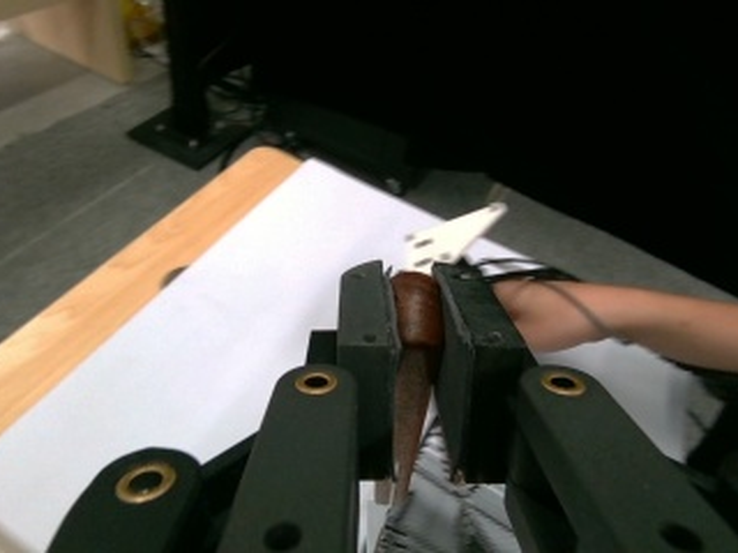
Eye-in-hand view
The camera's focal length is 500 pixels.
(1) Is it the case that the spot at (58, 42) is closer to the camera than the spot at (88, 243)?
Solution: No.
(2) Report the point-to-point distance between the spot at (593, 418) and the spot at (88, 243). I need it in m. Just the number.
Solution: 1.54
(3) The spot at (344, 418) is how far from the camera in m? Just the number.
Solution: 0.06
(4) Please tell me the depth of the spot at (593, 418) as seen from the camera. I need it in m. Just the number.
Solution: 0.06
